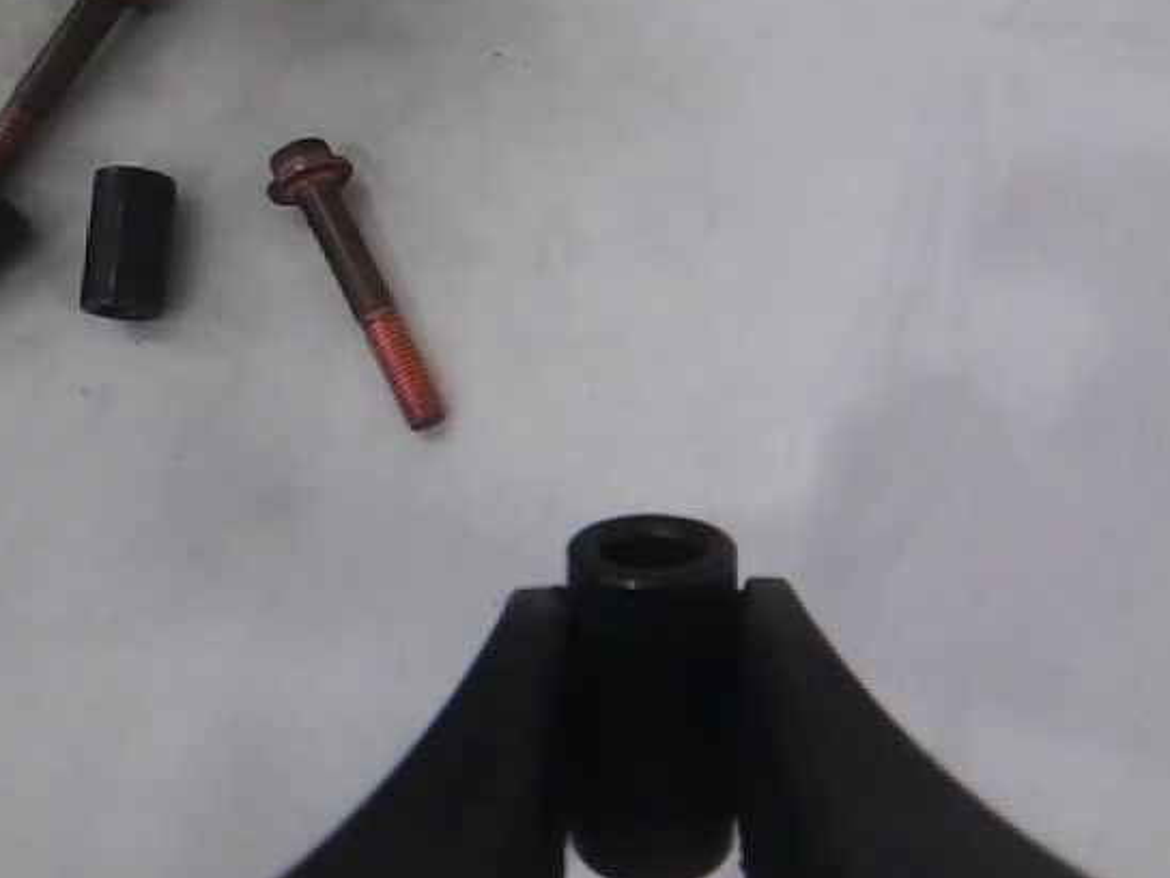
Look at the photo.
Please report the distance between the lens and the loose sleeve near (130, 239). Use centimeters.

The depth is 24.4 centimeters.

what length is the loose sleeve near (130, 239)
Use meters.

Maybe 0.036 meters.

